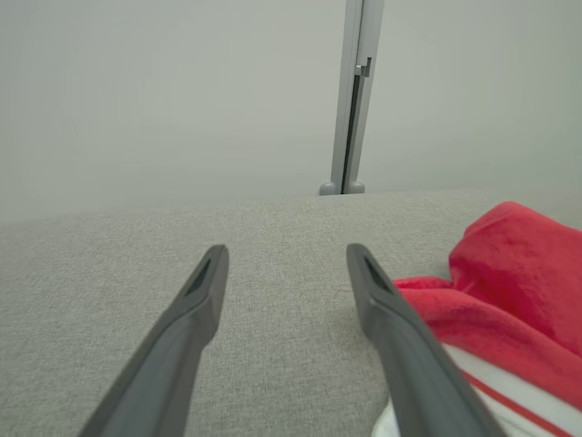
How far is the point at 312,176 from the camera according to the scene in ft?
2.343

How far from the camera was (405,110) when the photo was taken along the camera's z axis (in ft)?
2.153

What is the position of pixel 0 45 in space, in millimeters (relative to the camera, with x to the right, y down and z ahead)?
(-503, -301, 503)

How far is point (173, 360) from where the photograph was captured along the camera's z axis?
6.4 cm

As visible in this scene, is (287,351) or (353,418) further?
(287,351)

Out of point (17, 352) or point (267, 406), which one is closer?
point (267, 406)

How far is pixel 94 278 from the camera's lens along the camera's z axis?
0.244 meters

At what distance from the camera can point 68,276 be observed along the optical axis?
0.247 meters

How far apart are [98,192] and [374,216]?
2.036ft

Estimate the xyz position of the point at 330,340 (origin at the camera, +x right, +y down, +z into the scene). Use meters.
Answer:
(0.025, 0.079, 0.187)

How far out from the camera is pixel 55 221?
34.7cm

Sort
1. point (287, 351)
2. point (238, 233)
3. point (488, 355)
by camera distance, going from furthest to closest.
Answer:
1. point (238, 233)
2. point (287, 351)
3. point (488, 355)

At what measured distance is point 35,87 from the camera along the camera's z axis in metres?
0.545

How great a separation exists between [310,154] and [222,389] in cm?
58.3

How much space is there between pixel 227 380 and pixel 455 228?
265mm

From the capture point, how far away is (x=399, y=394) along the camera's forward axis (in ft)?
0.206

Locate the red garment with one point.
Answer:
(562, 292)

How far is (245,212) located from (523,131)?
748 millimetres
